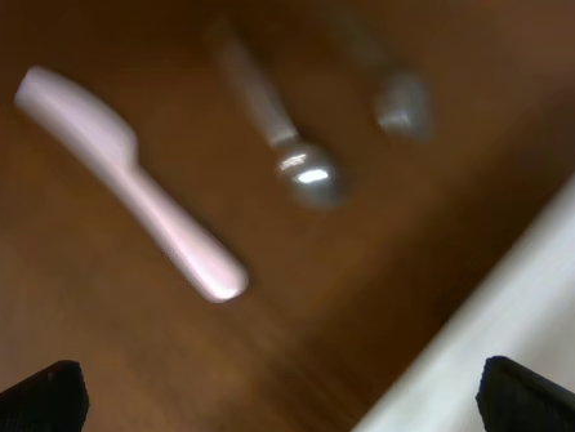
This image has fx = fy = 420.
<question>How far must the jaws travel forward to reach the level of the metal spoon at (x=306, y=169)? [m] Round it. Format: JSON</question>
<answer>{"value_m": 0.18}</answer>
